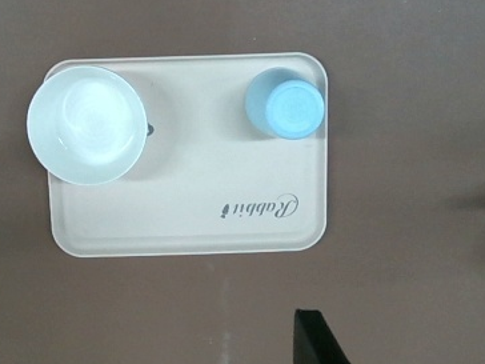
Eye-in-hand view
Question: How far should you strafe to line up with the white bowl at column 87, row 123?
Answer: 8 cm to the left

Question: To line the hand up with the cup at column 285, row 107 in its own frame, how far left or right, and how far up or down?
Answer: 11 cm to the right, then 5 cm up

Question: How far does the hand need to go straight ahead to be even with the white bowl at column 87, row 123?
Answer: About 39 cm

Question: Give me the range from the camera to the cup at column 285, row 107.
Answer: About 48 cm

